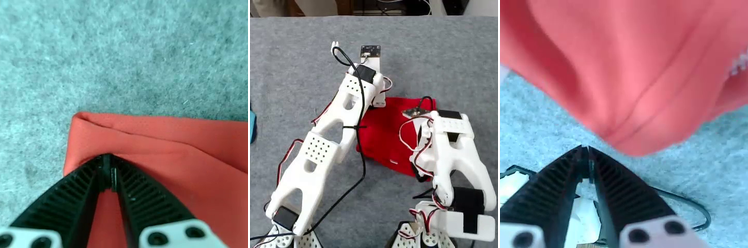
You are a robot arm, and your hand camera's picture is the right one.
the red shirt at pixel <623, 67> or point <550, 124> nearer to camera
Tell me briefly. The closer one is the red shirt at pixel <623, 67>.
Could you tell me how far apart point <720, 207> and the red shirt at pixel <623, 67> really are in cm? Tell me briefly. They're about 12.9 cm apart.
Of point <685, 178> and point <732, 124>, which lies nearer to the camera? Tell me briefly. Point <732, 124>.
